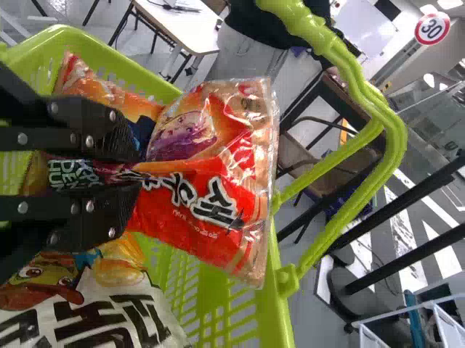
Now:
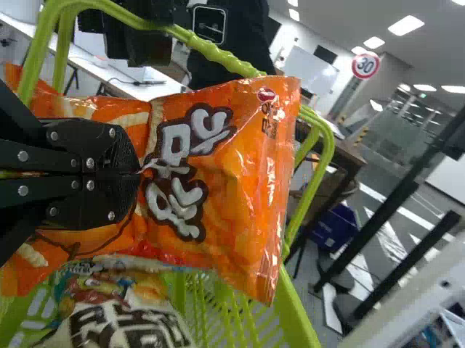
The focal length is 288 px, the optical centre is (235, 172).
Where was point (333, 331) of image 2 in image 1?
[322, 301]
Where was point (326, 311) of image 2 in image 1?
[319, 281]
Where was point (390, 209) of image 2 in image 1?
[414, 197]
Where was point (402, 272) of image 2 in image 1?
[405, 264]
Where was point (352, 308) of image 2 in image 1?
[345, 283]
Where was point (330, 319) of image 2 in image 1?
[322, 289]
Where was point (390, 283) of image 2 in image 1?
[390, 270]
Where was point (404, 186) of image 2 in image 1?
[437, 178]
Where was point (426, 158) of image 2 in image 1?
out of view
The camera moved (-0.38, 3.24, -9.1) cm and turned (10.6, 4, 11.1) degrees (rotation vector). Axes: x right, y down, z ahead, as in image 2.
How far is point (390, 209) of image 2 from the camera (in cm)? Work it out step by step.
Same point in image 1: (414, 197)
Lens distortion: small
Without the rotation = (414, 197) rotated by (-10.6, -4, -11.1) degrees = (397, 217)
Shift in y = 217 - 209 = 8 px, too small to triangulate
Depth: about 161.6 cm
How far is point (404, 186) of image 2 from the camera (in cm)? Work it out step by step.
Same point in image 1: (437, 178)
Lens distortion: small
Without the rotation = (437, 178) rotated by (-10.6, -4, -11.1) degrees = (413, 194)
Shift in x = 413 - 404 = 9 px, too small to triangulate
Depth: about 152.8 cm
